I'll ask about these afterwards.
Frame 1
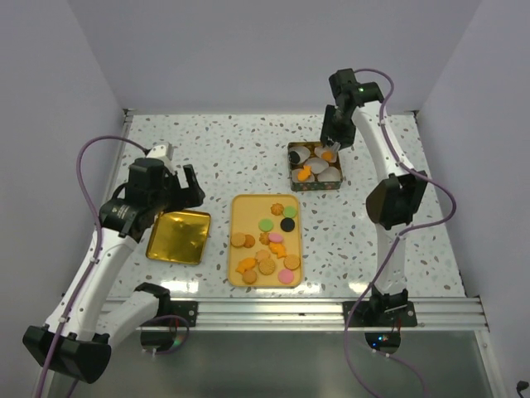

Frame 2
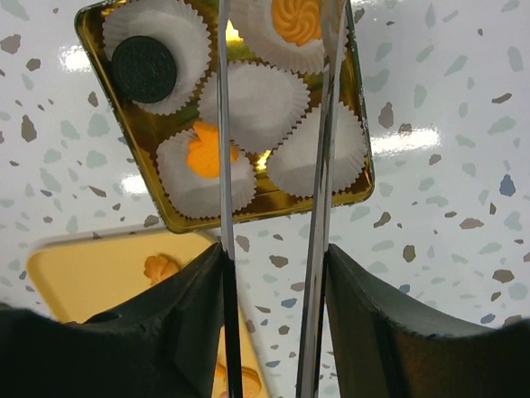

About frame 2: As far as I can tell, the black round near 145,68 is 256 millimetres from the camera.
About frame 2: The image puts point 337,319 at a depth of 114 millimetres.
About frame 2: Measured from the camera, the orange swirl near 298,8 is 234 millimetres away.
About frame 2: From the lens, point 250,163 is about 283 millimetres away.
